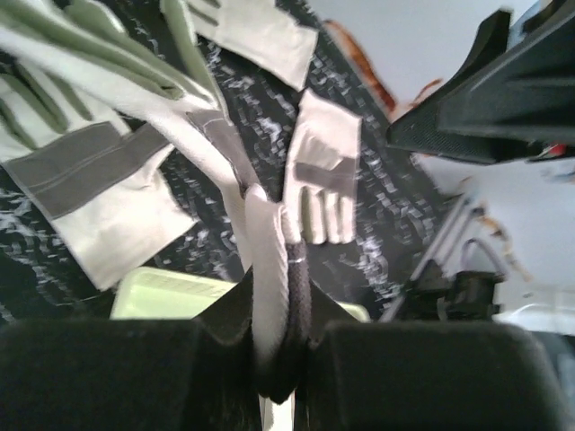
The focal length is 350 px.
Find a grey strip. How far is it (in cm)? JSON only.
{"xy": [65, 174], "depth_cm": 37.8}
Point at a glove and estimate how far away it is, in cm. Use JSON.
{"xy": [320, 186], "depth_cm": 55.6}
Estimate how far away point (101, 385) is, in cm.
3.1
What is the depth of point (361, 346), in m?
0.033
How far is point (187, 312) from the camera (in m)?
0.415
